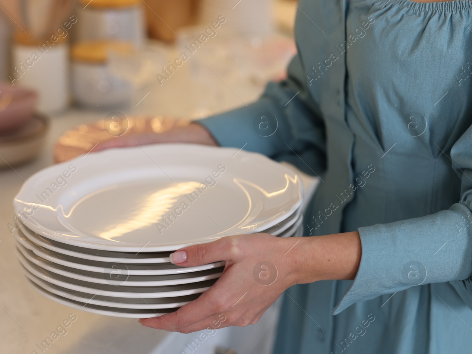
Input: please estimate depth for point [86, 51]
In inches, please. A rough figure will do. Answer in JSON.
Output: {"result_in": 59}
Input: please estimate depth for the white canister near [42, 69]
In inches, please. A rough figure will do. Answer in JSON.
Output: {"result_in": 56}
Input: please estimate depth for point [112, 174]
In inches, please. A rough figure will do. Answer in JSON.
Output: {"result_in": 38}
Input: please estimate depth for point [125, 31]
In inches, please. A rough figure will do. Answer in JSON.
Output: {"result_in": 61}
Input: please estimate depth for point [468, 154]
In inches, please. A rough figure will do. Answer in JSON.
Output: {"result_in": 33}
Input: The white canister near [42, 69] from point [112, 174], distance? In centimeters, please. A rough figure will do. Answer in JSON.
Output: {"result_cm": 53}
